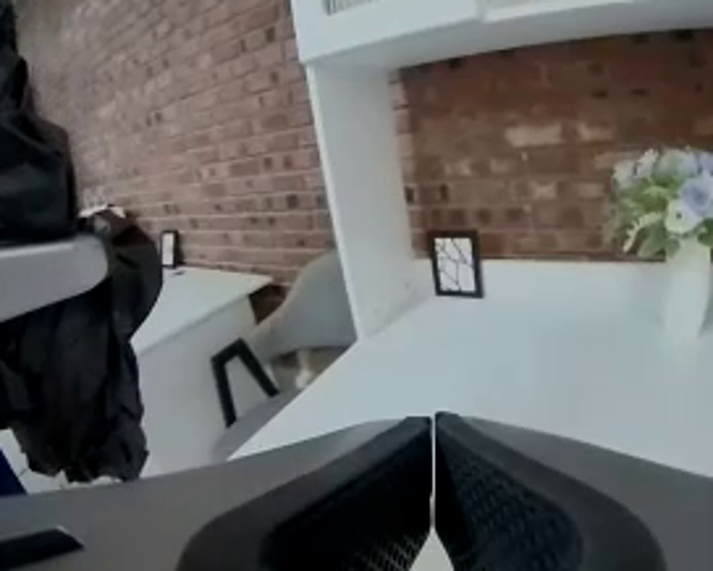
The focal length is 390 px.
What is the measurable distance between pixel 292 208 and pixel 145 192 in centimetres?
83.0

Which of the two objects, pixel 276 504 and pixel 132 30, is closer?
pixel 276 504

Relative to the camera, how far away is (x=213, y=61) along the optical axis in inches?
43.30

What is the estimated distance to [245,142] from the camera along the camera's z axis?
45.35 inches

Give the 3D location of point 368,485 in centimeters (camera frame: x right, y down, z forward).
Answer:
(0.1, 4.4, 8.5)

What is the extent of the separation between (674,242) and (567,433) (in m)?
0.302

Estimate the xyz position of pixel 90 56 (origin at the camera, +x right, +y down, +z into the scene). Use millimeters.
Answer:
(-1247, -954, 1507)

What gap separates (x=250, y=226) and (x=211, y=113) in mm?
379

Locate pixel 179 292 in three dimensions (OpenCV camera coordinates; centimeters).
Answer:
(-57.6, 3.1, 130.1)

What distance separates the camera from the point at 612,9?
13.45 inches

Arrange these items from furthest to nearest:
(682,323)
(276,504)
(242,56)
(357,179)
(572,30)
1. (242,56)
2. (357,179)
3. (682,323)
4. (572,30)
5. (276,504)

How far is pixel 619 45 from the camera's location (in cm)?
52.8

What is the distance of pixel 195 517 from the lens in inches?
2.70

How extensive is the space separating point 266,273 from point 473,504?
1.283 meters

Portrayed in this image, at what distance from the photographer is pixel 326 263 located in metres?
1.126

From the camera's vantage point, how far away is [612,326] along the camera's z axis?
605 millimetres

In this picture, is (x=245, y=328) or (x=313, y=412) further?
(x=245, y=328)

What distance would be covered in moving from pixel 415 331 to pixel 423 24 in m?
0.534

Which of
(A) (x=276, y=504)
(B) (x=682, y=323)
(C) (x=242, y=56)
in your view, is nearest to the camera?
(A) (x=276, y=504)

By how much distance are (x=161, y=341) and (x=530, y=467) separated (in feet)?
3.546

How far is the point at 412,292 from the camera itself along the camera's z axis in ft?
2.926

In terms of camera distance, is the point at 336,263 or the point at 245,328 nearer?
the point at 336,263

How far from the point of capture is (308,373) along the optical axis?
142.5 cm
